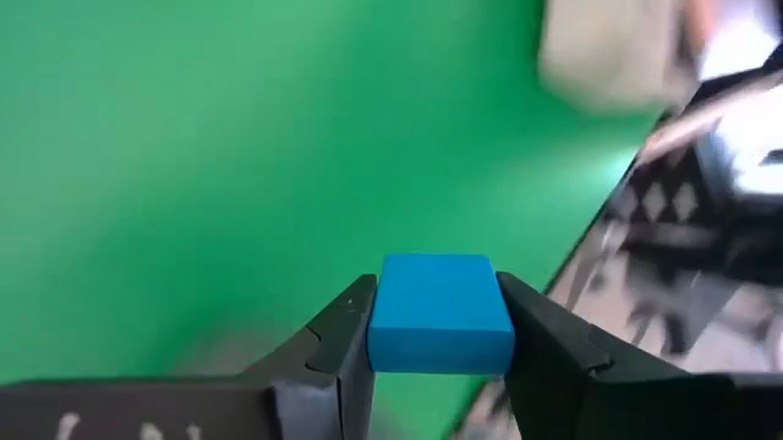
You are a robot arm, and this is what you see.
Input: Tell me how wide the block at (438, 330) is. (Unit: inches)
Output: Approximately 1.1 in.
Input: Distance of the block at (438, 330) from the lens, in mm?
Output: Approximately 78 mm.
